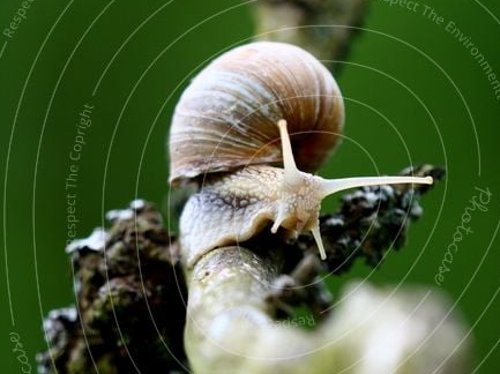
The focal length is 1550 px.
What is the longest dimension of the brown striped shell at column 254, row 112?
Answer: 3.4 centimeters
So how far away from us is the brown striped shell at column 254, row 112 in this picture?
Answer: 29.6 centimeters
